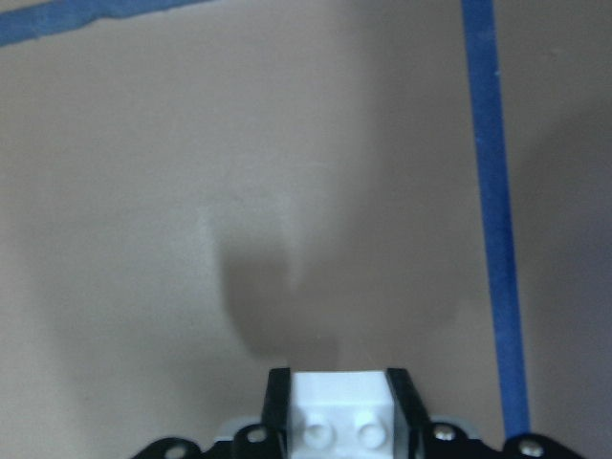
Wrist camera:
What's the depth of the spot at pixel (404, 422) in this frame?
12.5 cm

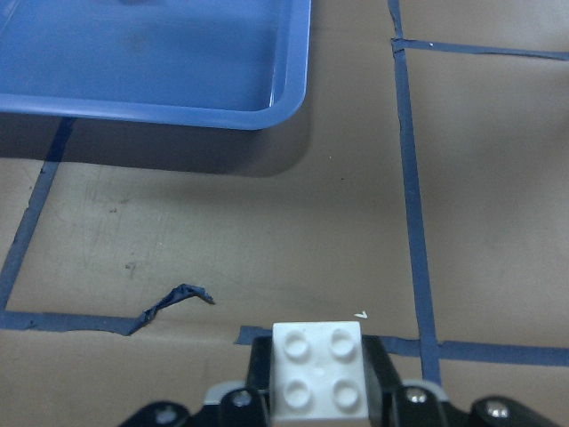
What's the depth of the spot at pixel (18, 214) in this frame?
25.4 cm

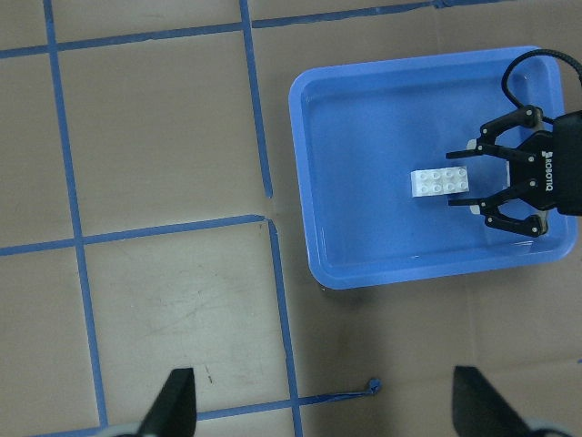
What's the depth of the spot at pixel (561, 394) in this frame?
55.0 cm

